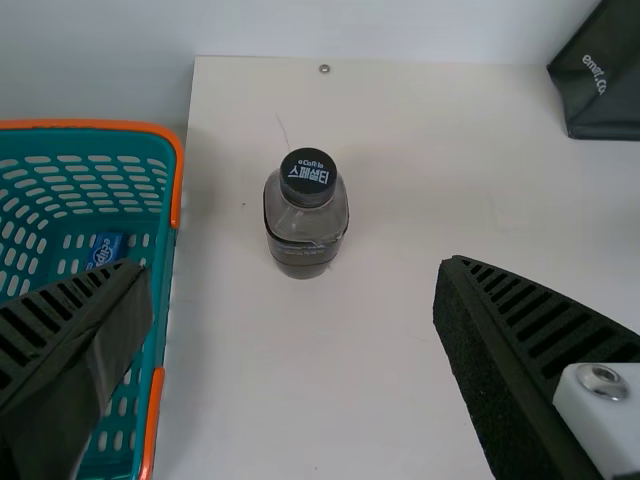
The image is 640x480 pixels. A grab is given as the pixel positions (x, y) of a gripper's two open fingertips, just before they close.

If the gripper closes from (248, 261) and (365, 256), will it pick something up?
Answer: No

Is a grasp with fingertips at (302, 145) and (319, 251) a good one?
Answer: Yes

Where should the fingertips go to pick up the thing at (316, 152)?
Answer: [[256, 203], [358, 192]]

